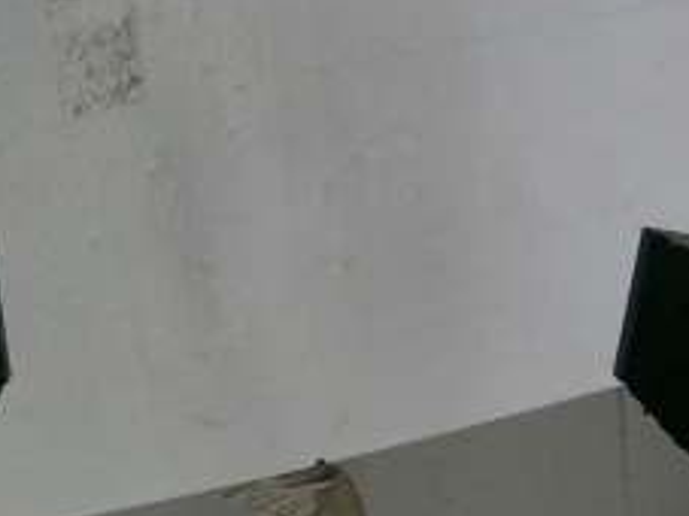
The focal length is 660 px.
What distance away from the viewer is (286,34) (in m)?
0.189

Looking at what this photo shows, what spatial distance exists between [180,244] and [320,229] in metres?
0.044

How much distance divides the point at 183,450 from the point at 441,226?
110 mm

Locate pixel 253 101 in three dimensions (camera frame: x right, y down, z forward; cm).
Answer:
(-2.7, -4.6, 19.1)

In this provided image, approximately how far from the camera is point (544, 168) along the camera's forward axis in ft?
0.737

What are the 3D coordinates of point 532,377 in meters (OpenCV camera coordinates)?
(0.063, 0.041, 0.242)

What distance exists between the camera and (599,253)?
23.8 cm

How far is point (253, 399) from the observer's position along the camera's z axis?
21.4 centimetres

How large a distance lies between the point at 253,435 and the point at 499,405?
8.6 centimetres

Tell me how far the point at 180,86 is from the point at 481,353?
0.133 m

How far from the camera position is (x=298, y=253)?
0.207m

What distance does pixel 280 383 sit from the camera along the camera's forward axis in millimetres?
216

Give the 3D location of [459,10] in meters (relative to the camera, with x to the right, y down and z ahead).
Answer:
(0.034, -0.075, 0.203)

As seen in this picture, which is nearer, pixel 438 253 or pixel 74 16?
pixel 74 16

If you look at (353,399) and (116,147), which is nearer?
(116,147)

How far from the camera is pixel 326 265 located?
21.1cm

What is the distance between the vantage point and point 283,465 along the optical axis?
22.3cm

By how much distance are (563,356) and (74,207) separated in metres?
0.171

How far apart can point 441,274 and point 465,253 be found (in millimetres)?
10

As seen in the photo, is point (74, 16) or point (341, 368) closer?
point (74, 16)

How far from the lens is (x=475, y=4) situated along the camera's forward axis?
8.05 inches
